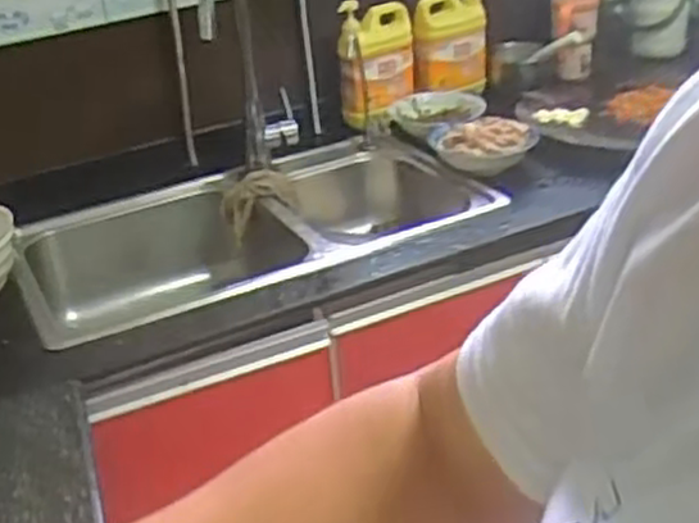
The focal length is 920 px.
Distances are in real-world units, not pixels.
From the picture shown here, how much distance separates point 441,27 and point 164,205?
2.232 ft

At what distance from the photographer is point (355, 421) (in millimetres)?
436

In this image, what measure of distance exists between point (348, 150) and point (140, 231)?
43.3 cm

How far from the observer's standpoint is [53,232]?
155.6 cm

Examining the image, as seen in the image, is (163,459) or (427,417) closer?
(427,417)

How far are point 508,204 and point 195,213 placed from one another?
21.75 inches

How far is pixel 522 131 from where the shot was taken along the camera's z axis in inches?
65.39

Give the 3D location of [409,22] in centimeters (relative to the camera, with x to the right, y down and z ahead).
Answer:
(11.9, -48.1, 186.7)

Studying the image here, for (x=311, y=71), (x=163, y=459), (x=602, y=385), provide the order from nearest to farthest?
(x=602, y=385) < (x=163, y=459) < (x=311, y=71)

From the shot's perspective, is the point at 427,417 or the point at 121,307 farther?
the point at 121,307

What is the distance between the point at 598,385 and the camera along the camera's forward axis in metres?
0.274

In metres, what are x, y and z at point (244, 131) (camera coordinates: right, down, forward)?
(-0.204, -0.252, 1.771)

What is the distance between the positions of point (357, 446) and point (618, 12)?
73.35 inches

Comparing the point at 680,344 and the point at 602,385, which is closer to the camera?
the point at 680,344

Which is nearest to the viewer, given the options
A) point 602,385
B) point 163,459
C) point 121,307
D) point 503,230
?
point 602,385

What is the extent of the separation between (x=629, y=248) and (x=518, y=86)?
174.6 centimetres

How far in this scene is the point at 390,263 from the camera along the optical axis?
4.559 ft

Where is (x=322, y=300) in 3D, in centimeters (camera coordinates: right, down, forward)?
(-3.9, 5.5, 131.9)

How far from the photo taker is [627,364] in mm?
262

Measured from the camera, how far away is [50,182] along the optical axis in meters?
1.578

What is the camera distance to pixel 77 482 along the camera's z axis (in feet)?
3.226

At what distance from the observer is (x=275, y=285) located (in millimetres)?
1327

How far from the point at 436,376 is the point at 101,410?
845 millimetres
